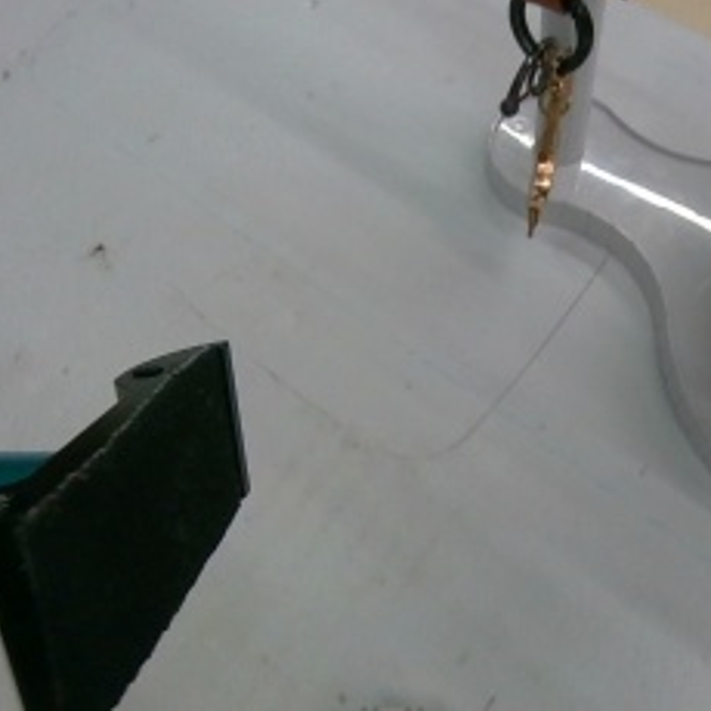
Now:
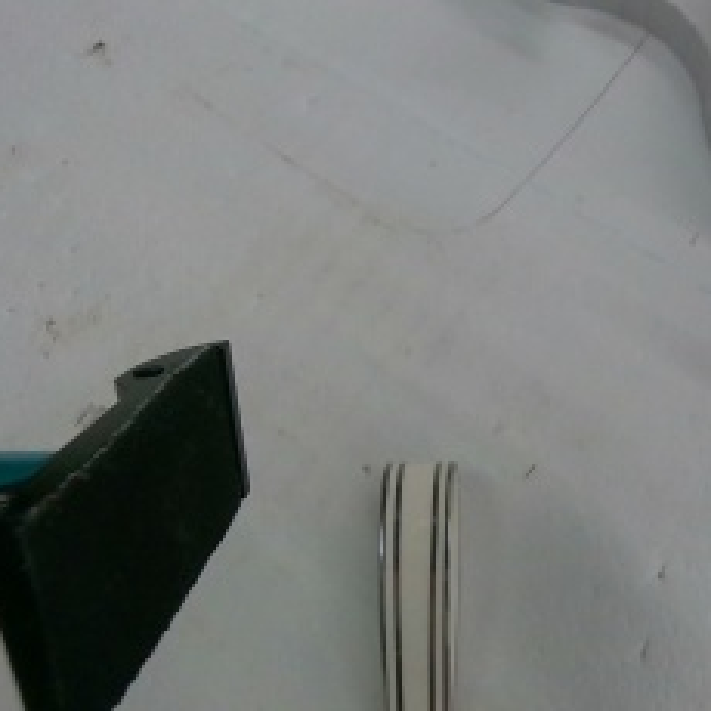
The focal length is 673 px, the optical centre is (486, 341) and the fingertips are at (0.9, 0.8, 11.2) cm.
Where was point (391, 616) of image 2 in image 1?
out of view
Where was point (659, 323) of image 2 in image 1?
[610, 555]
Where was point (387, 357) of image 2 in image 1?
[364, 585]
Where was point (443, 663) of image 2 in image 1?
out of view
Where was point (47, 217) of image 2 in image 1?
[48, 430]
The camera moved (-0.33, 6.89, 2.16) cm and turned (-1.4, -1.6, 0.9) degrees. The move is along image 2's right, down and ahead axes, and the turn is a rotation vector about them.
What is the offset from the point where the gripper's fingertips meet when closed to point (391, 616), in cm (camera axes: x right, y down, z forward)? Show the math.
In image 1: out of view, so can't triangulate
Estimated depth ≈ 16.1 cm
Right of the camera = (x - centre x) · depth / focal length = (391 - 486) · 16.1 / 673 = -2.3 cm
Down from the camera = (y - centre y) · depth / focal length = (616 - 341) · 16.1 / 673 = 6.6 cm
From the fingertips = (right, down, depth) - fingertips = (-2.3, 6.6, 16.1) - (0.9, 0.8, 11.2) = (-3.2, 5.8, 4.9) cm
Between the fingers? no
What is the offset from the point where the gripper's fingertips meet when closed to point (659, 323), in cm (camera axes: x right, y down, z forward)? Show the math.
In image 1: (610, 555)
Lens distortion: small
Corrected for the turn = (610, 555) rotated by (1.4, 1.6, -0.9) degrees = (632, 536)
Shift in y = 536 - 323 = 213 px
Pixels from centre = 536 - 341 = 195 px
Depth = (focal length · move down - pixels from centre · move ahead) / shift = (673 · 6.89 - 195 · 2.16) / 213 = (4636.97 - 421.2) / 213 = 4215.77 / 213 = 19.8 cm
Right of the camera = (x - centre x) · depth / focal length = (659 - 486) · 19.8 / 673 = 5.1 cm
Down from the camera = (y - centre y) · depth / focal length = (323 - 341) · 19.8 / 673 = -0.5 cm
From the fingertips = (right, down, depth) - fingertips = (5.1, -0.5, 19.8) - (0.9, 0.8, 11.2) = (4.2, -1.3, 8.6) cm
Between the fingers? no
